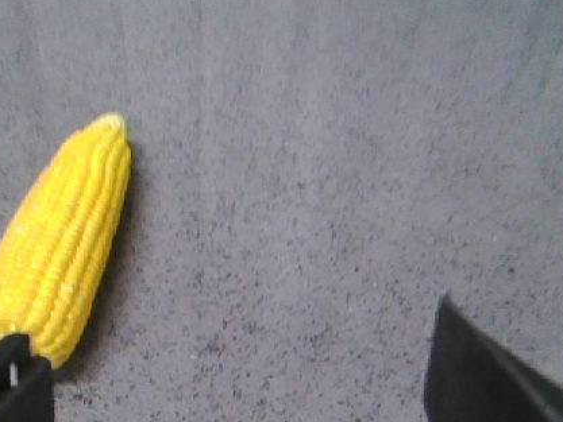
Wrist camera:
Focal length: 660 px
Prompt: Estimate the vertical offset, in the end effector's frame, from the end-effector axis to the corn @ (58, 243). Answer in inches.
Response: 2.2 in down

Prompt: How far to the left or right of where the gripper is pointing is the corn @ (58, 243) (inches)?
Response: 3.1 in left

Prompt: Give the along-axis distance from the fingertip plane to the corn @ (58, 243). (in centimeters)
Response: about 17.8 cm

